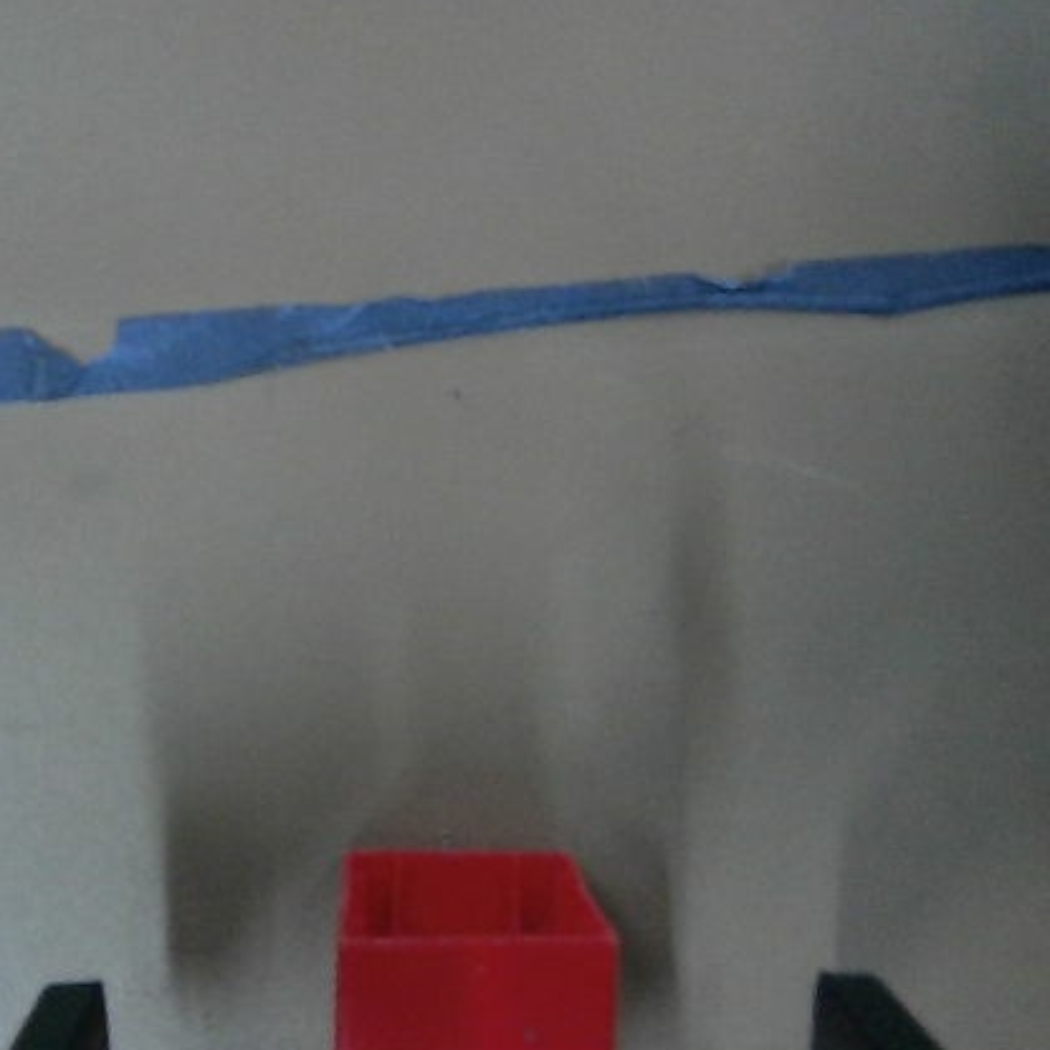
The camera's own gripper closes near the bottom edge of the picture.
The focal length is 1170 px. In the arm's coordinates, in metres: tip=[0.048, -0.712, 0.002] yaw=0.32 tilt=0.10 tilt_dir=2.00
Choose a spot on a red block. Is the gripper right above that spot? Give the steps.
Red block: pixel (476, 1013)
Spot straight below the gripper: (456, 1013)
Gap right in the picture ≈ 0.001 m
Gap up in the picture ≈ 0.011 m
Picture right, in the arm's axes = (cos(yaw), sin(yaw)) = (cos(0.32), sin(0.32)) = (0.949, 0.315)
Picture up, in the arm's axes = (-sin(yaw), cos(yaw)) = (-0.315, 0.949)
Move = gap right · picture right + gap up · picture up = 0.001 · (0.949, 0.315) + 0.011 · (-0.315, 0.949) = (-0.003, 0.011) m
New position = tip + move = (0.048, -0.712) + (-0.003, 0.011) = (0.045, -0.701) m
Distance to move = √((-0.003)² + 0.011²) = 0.011 m
Lined up (within 0.02 m)? 0.011 < 0.02, so yes
